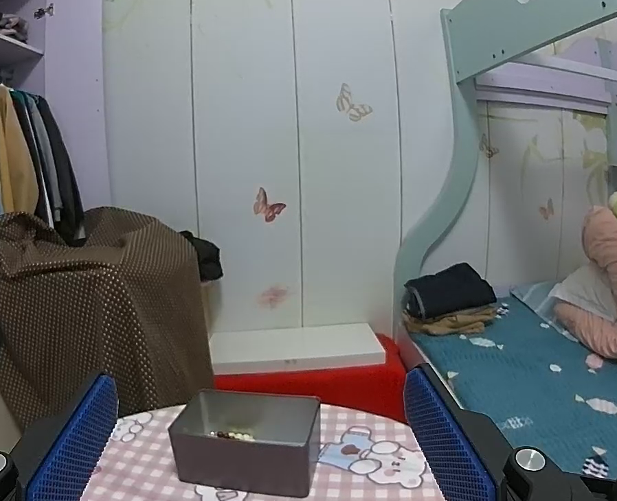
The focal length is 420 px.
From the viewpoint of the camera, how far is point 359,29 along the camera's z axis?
1.547 meters

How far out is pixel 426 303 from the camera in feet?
4.823

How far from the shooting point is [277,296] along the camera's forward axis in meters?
1.718

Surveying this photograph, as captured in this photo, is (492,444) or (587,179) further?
(587,179)

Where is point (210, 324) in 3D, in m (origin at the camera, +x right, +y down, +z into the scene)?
(-0.401, 0.305, 1.705)

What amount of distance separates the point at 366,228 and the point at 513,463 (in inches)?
64.38

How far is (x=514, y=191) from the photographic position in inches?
66.81

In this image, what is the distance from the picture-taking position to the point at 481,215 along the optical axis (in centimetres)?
170.6

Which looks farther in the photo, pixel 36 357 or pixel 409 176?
pixel 409 176

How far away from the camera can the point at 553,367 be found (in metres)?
1.143

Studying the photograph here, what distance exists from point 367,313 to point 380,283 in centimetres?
13.8

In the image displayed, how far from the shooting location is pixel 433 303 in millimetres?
1471

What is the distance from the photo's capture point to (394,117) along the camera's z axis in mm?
1619

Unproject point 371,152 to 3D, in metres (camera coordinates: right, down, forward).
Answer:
(0.252, -0.385, 1.640)

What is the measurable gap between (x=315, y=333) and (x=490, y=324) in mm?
698

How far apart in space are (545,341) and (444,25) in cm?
129.5

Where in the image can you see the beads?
(235, 435)

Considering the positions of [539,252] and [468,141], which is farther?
[539,252]
